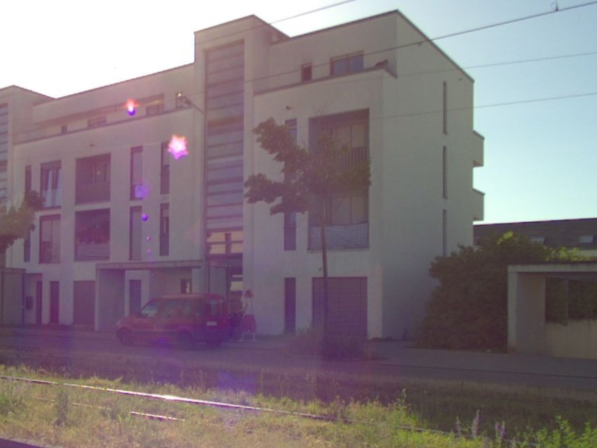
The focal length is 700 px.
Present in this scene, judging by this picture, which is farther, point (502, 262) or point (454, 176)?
point (454, 176)

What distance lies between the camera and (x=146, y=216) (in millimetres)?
32053

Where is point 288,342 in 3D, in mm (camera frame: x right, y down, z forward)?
(-370, 4015, 24486)

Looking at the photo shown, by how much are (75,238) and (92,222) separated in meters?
1.59

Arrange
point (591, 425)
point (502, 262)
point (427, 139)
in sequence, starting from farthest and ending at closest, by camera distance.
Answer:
point (427, 139) → point (502, 262) → point (591, 425)

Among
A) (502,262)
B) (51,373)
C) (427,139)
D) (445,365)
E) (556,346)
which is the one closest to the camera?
(51,373)

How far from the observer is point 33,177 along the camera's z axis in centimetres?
3611

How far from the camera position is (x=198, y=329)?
2100 centimetres

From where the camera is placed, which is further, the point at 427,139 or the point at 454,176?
the point at 454,176

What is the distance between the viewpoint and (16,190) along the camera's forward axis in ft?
120

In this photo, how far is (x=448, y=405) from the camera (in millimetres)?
10713

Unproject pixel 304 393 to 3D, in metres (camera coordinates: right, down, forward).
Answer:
(0.10, 2.74, 11.73)

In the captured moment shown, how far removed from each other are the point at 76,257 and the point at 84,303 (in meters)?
2.36

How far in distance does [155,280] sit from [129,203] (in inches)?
152

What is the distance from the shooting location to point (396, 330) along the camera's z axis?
2754 centimetres

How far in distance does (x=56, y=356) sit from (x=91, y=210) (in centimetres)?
1754

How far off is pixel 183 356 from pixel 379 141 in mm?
11983

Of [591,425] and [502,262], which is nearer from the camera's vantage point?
[591,425]

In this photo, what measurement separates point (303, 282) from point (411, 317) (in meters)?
4.53

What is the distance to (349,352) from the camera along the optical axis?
1899cm

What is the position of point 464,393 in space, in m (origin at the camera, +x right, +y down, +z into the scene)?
(2.67, 2.74, 12.14)

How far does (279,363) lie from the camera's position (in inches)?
691

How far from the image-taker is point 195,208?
101 feet
